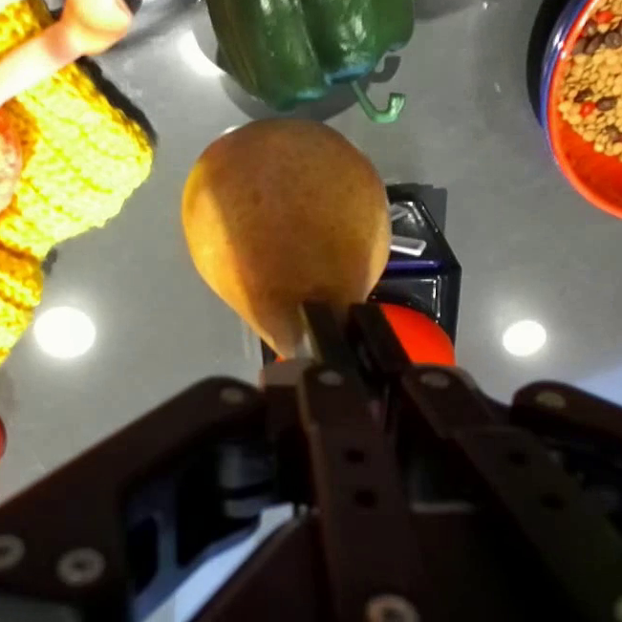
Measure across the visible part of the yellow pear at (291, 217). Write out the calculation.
Physical size ≈ 5.6 cm
Edge pixels: (216, 292), (358, 151)
Size in the image = √((358 - 216)² + (292 - 151)²) = 200 px
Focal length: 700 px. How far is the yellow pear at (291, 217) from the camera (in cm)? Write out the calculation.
Depth = focal length · physical size / size in the image = 700 · 5.6 / 200 = 19.6 cm
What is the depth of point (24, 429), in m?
0.48
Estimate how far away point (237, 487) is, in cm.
12.1
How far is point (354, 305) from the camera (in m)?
0.17
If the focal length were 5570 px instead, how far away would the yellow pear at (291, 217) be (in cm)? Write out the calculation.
Depth = focal length · physical size / size in the image = 5570 · 5.6 / 200 = 156.0 cm
